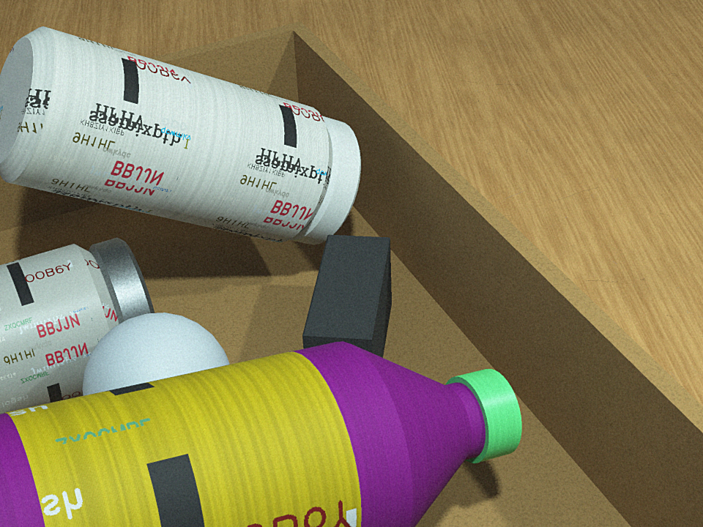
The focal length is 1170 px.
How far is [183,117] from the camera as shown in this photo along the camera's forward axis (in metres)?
0.47

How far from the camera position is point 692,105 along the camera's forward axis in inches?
26.90

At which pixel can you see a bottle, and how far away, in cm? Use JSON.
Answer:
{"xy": [255, 446], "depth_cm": 33.0}

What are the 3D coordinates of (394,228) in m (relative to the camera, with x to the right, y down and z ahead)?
(0.021, -0.017, 0.564)

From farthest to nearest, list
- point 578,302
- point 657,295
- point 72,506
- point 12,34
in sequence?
1. point 12,34
2. point 657,295
3. point 578,302
4. point 72,506

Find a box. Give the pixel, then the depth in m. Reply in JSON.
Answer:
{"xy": [351, 294], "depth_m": 0.487}

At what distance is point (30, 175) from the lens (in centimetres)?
45.1

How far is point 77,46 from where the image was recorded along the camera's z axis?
452mm

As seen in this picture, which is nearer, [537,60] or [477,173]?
[477,173]

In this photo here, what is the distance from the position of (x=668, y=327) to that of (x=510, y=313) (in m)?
0.10

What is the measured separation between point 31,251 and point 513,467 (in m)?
0.27

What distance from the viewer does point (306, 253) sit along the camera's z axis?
0.58 m

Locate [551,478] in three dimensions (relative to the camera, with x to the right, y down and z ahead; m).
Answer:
(0.078, 0.084, 0.454)

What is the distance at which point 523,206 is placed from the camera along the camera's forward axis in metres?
0.61

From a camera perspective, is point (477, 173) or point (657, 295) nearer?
point (657, 295)

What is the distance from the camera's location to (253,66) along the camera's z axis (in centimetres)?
61.6

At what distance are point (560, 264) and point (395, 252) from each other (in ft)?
0.26

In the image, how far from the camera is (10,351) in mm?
453

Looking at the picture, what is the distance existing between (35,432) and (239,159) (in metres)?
0.19
